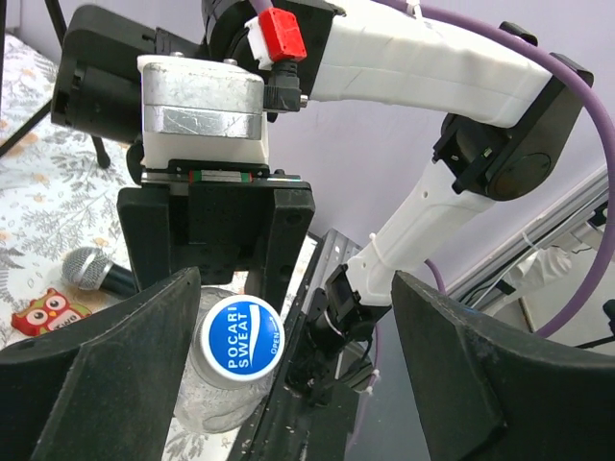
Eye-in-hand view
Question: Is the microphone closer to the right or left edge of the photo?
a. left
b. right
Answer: a. left

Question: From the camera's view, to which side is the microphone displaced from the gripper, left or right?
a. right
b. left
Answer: b. left

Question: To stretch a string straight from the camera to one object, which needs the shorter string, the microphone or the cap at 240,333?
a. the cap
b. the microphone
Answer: a. the cap

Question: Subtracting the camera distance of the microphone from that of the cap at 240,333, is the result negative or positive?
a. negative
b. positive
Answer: a. negative

